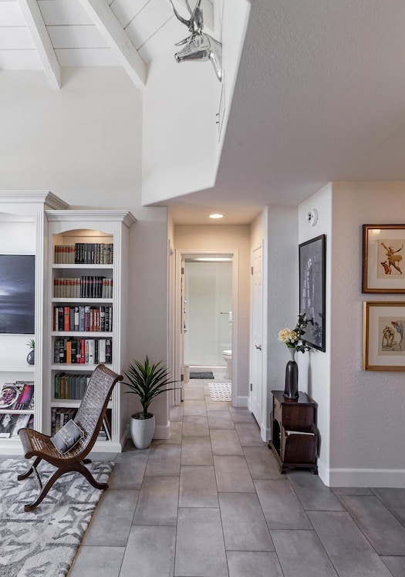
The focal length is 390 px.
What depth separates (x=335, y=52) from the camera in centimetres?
137

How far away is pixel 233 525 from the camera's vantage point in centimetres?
255

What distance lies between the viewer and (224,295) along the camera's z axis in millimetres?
7517

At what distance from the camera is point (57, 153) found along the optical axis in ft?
13.1

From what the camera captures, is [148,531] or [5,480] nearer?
[148,531]

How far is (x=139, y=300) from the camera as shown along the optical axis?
400cm

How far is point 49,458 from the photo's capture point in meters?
2.75

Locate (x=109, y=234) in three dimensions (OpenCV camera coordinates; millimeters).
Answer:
(-871, -512, 3628)

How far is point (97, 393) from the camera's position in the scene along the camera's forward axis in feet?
10.3

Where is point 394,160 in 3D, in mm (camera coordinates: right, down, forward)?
(1251, -835, 2565)

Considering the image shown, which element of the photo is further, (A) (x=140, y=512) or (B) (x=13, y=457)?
(B) (x=13, y=457)

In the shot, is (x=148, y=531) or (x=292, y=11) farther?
(x=148, y=531)

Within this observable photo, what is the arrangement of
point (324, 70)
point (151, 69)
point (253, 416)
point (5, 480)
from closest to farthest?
point (324, 70) → point (5, 480) → point (151, 69) → point (253, 416)

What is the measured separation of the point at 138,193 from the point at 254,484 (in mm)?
2894

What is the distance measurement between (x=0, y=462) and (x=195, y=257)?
3.30 metres

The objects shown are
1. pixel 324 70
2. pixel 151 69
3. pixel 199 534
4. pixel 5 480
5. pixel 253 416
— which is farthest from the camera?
pixel 253 416

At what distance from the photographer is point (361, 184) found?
3081 mm

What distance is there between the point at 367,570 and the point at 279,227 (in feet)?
9.13

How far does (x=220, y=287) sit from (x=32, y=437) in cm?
492

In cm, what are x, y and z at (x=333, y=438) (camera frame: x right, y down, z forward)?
(102, 117, 312)

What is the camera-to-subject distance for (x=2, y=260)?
3.73 meters

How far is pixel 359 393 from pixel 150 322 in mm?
2032

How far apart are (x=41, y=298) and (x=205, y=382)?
12.3 feet
